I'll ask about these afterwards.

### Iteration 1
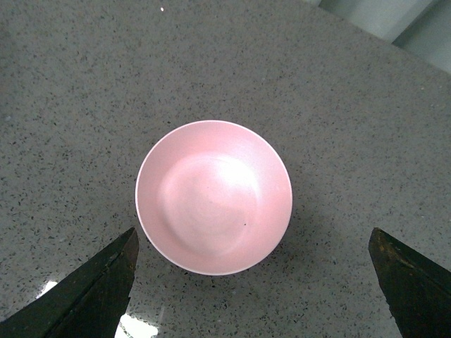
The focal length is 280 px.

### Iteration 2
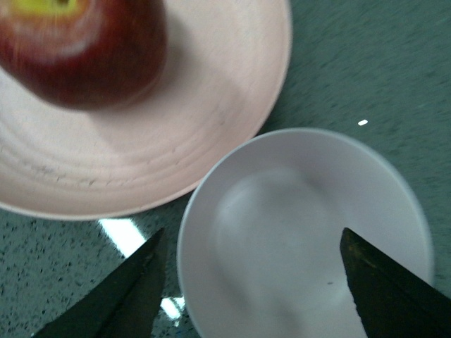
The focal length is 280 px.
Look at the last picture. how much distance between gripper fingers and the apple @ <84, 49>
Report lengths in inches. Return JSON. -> {"answer_in": 3.9}
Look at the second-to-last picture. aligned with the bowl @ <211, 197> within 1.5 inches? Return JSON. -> {"answer": false}
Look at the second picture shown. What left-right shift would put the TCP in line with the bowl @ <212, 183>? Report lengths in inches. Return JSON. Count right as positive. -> {"right_in": -0.6}
